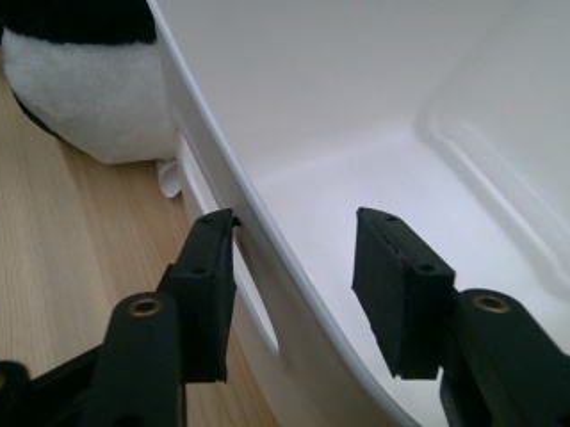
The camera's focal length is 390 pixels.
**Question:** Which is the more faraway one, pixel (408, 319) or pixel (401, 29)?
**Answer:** pixel (401, 29)

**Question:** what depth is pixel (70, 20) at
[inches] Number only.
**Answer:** 7

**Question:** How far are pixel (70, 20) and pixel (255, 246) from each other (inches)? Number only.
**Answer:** 6

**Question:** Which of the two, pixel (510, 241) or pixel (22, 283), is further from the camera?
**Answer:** pixel (510, 241)

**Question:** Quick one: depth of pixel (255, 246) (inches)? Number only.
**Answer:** 4

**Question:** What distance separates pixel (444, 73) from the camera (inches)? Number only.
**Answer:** 11

